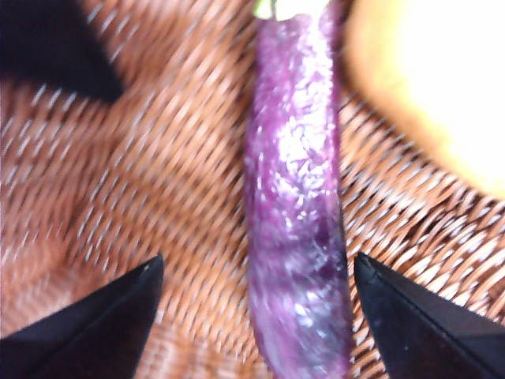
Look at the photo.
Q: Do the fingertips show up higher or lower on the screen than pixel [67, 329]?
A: higher
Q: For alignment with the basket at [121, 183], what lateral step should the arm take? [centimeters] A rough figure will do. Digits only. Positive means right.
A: -5
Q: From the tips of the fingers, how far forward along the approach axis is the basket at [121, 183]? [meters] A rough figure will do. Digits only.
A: 0.02
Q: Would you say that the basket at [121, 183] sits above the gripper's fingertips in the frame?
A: yes
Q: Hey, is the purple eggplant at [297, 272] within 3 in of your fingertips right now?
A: yes
